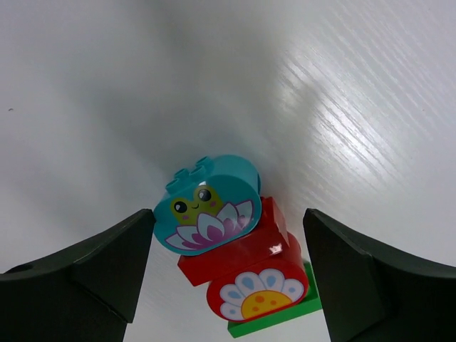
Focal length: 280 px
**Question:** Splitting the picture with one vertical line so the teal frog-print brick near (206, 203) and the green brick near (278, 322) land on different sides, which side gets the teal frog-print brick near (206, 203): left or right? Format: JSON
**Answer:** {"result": "left"}

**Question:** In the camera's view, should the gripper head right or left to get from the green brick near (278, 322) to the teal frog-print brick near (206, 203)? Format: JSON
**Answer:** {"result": "left"}

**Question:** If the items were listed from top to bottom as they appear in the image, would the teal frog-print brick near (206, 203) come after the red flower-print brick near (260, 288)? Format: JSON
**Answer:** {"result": "no"}

